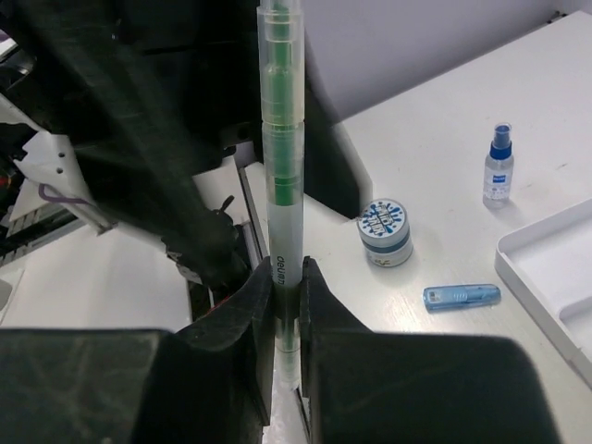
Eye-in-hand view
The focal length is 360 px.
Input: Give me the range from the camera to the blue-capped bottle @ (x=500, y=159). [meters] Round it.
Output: 0.42 meters.
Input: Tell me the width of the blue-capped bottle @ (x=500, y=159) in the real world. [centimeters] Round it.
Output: 3 centimeters.
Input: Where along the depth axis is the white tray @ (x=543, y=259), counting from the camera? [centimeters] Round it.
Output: 42 centimeters.
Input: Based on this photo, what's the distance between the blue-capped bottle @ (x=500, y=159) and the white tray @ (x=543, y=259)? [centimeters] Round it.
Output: 13 centimeters.
